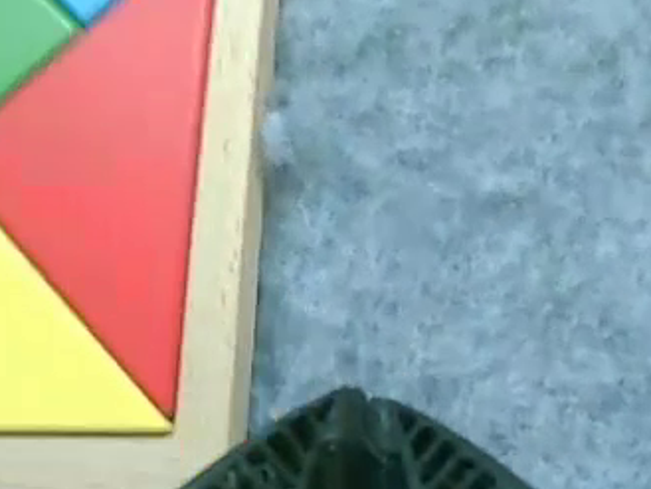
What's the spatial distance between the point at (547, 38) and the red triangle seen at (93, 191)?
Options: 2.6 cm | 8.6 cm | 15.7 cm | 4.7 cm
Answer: 8.6 cm
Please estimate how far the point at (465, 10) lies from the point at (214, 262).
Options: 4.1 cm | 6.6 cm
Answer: 6.6 cm
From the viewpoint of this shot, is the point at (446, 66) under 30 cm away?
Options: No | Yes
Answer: Yes
